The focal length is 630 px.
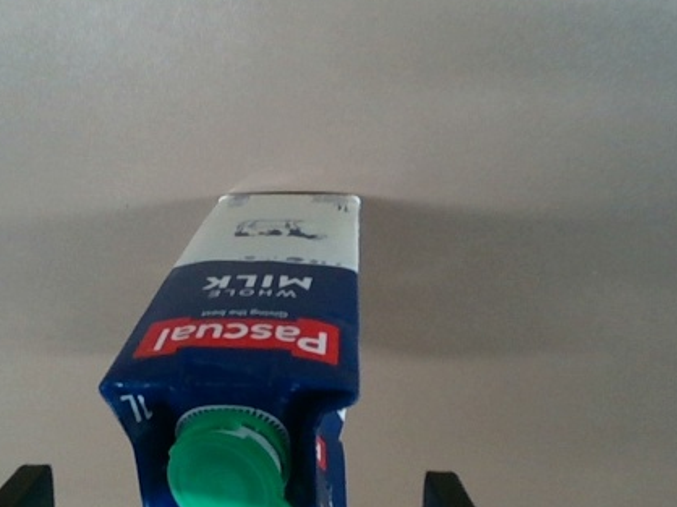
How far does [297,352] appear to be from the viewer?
0.539 feet

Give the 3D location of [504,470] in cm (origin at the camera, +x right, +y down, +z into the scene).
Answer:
(10.1, 13.3, 39.2)

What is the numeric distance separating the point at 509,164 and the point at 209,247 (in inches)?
6.45

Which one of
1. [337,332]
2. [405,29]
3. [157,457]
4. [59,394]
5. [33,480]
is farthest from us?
[59,394]

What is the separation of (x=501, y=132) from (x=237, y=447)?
0.23m

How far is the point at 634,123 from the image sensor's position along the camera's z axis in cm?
31.9

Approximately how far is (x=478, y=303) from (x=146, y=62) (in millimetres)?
216

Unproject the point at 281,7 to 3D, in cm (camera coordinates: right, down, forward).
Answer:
(-2.8, -11.7, 29.9)

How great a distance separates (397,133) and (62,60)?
0.17 m

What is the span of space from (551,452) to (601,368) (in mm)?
62

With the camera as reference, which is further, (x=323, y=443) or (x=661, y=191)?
(x=661, y=191)

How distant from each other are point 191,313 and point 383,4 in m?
0.19

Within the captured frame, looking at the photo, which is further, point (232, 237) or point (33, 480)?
point (232, 237)

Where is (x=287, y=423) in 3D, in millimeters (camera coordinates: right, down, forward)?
(-13, 42, 155)

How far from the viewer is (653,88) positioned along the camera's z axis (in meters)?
0.31

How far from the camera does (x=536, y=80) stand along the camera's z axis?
311 millimetres

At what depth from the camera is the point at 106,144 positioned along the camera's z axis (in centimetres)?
32.1

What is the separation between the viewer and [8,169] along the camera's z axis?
1.068ft

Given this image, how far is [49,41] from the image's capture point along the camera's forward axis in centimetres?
30.3

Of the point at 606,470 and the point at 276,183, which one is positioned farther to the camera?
the point at 606,470

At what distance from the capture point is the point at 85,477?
39.8 cm

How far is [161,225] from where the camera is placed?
33.7cm

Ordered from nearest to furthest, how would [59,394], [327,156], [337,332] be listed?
1. [337,332]
2. [327,156]
3. [59,394]
